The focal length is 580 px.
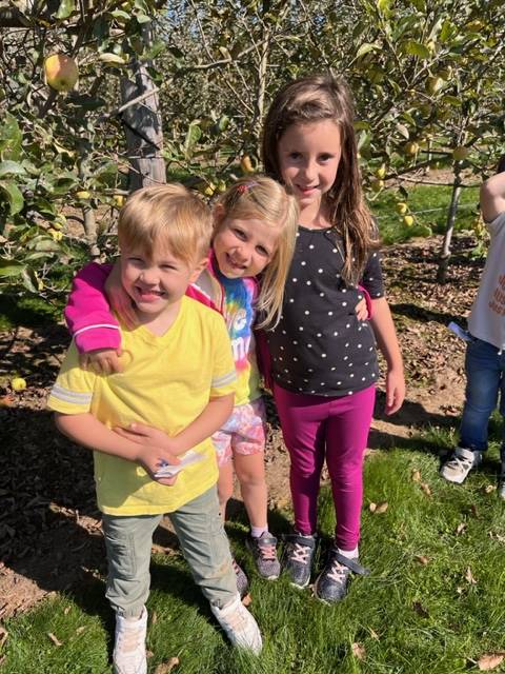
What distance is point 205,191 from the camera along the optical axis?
255cm

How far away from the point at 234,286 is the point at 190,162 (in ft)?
3.28

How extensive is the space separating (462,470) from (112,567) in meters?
1.88

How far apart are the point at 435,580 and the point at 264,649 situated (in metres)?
0.79

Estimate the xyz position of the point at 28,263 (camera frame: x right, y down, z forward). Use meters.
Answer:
(-0.67, -0.22, 1.73)

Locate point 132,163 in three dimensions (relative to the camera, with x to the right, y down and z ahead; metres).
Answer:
(-0.58, -0.83, 2.79)

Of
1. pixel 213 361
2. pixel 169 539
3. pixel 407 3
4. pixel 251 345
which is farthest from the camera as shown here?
pixel 407 3

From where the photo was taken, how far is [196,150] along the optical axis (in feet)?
8.79

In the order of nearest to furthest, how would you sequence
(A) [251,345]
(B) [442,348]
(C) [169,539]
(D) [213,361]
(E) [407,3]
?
(D) [213,361] → (A) [251,345] → (C) [169,539] → (E) [407,3] → (B) [442,348]

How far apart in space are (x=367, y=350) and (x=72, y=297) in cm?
100

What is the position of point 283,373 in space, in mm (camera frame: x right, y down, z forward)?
(105, 123, 1956)

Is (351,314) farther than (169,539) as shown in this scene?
No

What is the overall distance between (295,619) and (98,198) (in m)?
1.83

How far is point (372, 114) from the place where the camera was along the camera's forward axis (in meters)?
2.89

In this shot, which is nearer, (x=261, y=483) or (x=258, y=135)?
(x=261, y=483)

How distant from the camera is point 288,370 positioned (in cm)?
193

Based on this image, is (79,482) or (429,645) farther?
(79,482)

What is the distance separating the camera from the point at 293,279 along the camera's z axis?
5.89 ft

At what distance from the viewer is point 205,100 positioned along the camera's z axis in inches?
215

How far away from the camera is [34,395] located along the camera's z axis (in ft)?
11.5

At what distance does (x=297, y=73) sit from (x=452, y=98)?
1.37m

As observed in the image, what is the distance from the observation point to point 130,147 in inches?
107

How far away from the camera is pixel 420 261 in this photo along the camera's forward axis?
602 cm
